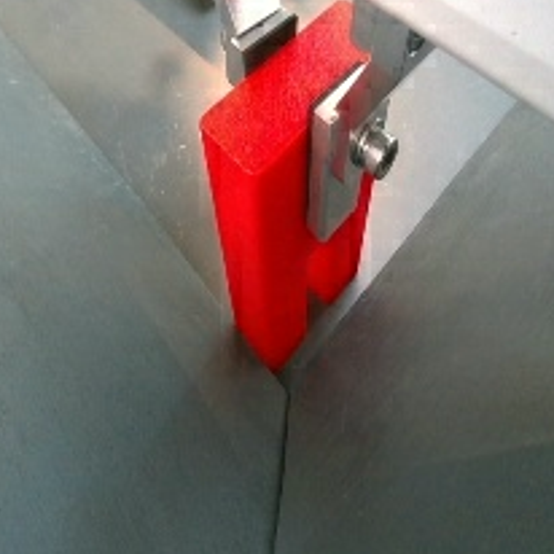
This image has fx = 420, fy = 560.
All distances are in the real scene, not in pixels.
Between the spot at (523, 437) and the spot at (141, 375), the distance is 11.0 cm.
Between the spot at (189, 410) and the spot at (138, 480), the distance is 3.0 cm.
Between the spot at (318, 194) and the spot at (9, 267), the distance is 10.5 cm.
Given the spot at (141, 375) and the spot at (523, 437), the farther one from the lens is the spot at (141, 375).
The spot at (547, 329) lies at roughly 11.0 cm from the camera.
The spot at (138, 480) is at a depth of 11.4 cm.
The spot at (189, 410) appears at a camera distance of 14.2 cm.
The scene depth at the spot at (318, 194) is 13.0 cm.
